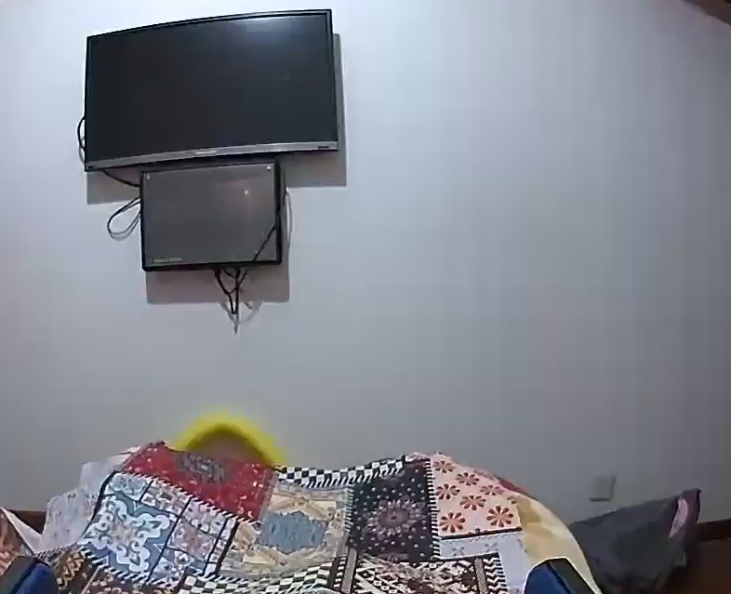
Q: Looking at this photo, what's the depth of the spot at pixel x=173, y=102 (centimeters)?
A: 149.7
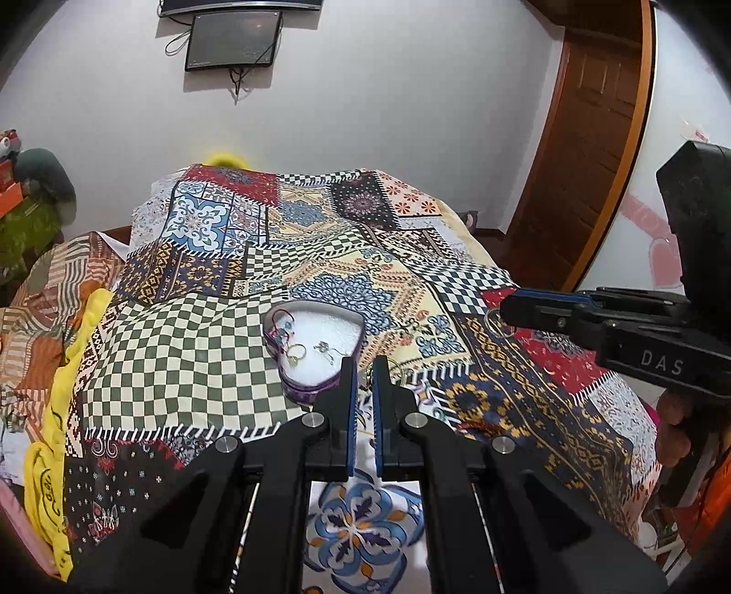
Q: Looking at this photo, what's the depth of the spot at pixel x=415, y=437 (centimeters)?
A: 7.2
